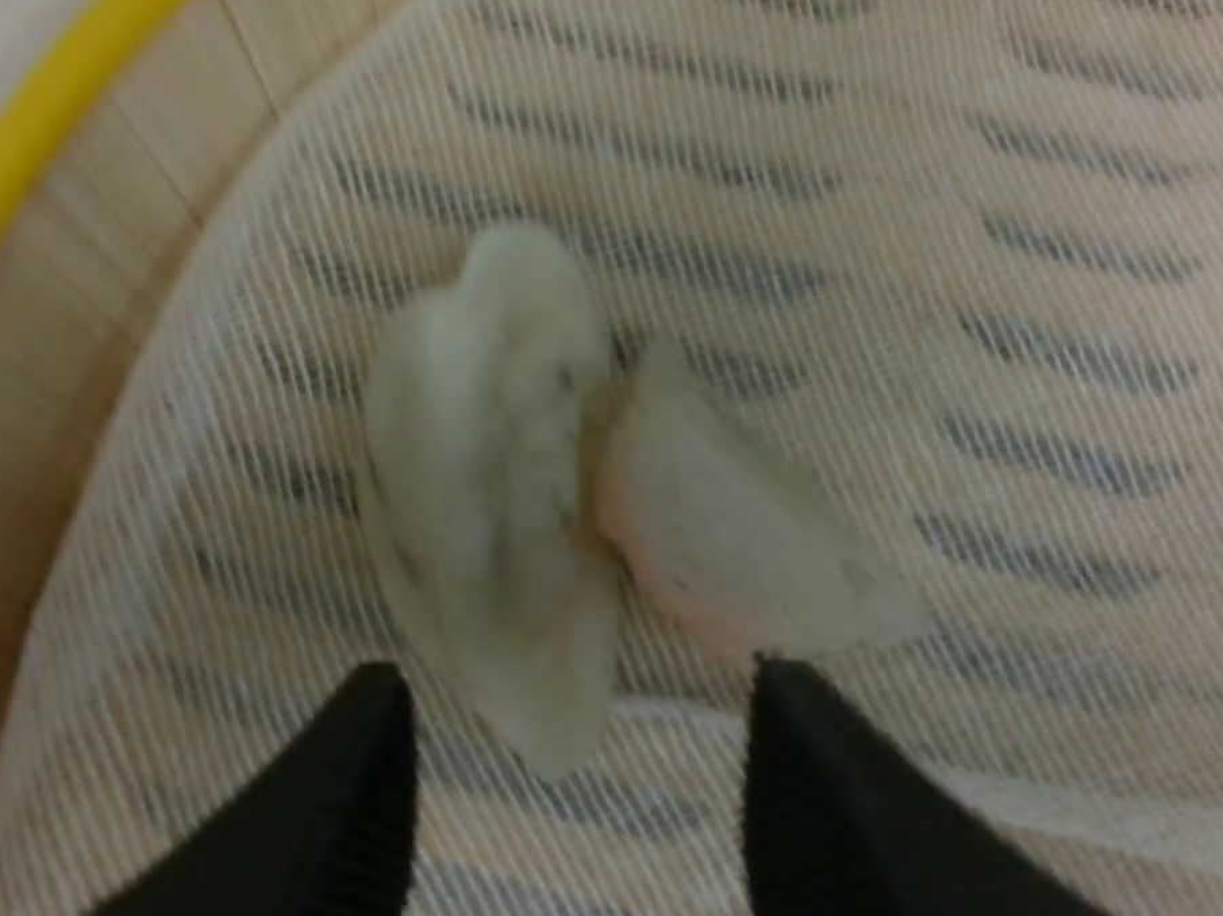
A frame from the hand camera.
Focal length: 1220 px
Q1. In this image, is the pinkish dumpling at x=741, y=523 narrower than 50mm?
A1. yes

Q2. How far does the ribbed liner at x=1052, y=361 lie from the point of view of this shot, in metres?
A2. 0.155m

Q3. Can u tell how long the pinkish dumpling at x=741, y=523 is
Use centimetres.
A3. 3.8cm

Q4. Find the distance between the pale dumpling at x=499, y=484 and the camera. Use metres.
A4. 0.144m

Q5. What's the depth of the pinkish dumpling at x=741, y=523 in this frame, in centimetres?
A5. 14.4cm

